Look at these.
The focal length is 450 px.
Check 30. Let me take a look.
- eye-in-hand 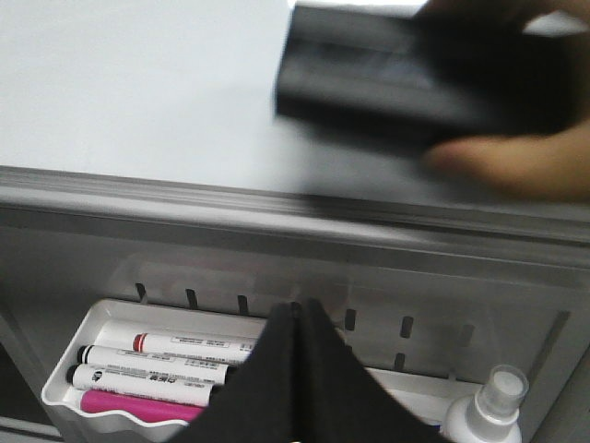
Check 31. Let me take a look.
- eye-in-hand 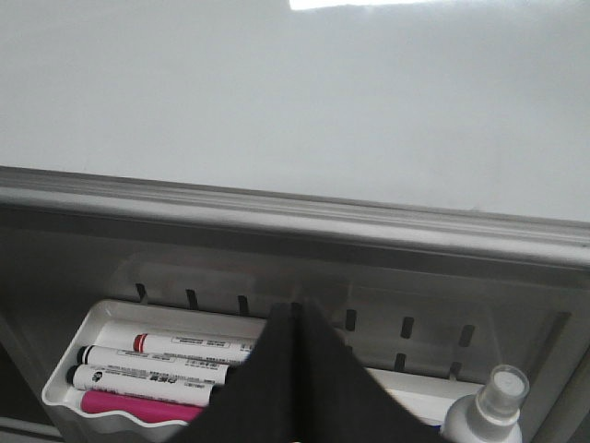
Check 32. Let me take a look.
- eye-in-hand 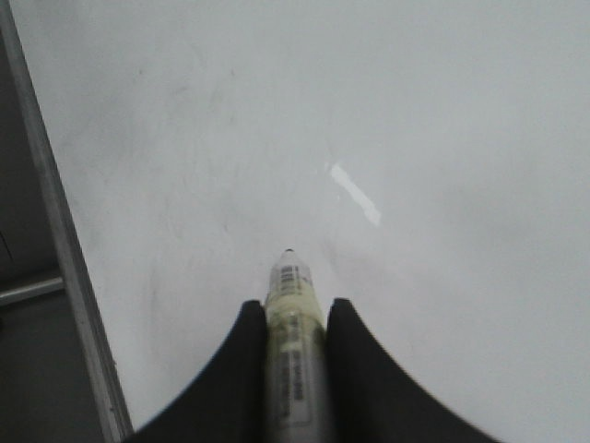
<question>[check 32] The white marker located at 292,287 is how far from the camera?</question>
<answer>About 11 cm.</answer>
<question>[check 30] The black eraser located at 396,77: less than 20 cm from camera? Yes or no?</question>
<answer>yes</answer>
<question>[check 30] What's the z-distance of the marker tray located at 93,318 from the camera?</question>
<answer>I'd estimate 34 cm.</answer>
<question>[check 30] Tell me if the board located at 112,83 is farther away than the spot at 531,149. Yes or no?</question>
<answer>yes</answer>
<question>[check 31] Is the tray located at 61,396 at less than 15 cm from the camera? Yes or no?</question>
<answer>no</answer>
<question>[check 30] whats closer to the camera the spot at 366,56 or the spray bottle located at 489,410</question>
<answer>The spot at 366,56 is closest.</answer>
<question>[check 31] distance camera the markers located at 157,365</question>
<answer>The camera is 32 cm from the markers located at 157,365.</answer>
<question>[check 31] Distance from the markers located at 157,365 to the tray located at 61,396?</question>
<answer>About 7 cm, straight-line.</answer>
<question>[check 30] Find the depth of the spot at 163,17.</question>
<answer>Close to 25 cm.</answer>
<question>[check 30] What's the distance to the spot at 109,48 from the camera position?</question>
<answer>Maybe 25 cm.</answer>
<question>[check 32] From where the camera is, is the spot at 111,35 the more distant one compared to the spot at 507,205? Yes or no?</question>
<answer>yes</answer>
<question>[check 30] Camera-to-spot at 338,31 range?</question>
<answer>Looks like 16 cm.</answer>
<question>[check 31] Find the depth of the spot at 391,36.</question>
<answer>Its depth is about 23 cm.</answer>
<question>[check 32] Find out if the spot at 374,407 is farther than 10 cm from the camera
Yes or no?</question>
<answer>no</answer>
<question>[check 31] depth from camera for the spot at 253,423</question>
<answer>It's about 7 cm away.</answer>
